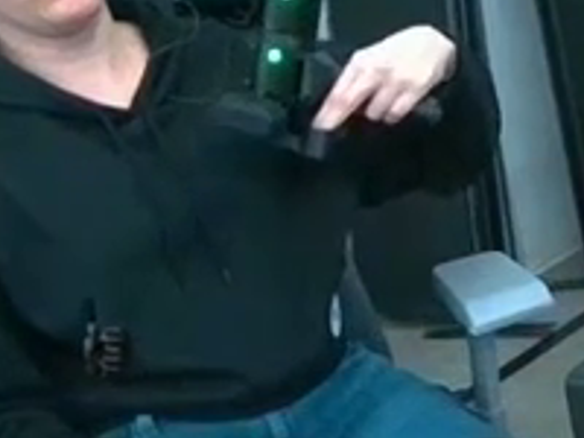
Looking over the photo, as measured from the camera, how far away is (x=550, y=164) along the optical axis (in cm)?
301.0

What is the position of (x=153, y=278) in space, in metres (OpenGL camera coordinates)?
(-0.113, -0.053, -0.852)

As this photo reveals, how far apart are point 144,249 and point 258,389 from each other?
0.522ft

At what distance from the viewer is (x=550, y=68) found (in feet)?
9.54

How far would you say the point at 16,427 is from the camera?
30.84 inches

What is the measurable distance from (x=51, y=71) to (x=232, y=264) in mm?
212

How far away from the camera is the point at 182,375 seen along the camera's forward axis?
0.86 meters

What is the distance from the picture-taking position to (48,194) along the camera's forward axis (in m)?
0.84

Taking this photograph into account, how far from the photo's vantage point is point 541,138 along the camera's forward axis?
2.98 m

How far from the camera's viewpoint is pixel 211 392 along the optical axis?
86.7 centimetres

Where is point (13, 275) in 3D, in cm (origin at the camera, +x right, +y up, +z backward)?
(-22.0, -4.9, -83.4)

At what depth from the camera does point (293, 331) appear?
88.5 centimetres

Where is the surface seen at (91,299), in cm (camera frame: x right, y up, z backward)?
(-16.1, -6.9, -84.1)

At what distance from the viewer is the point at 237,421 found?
2.875 ft
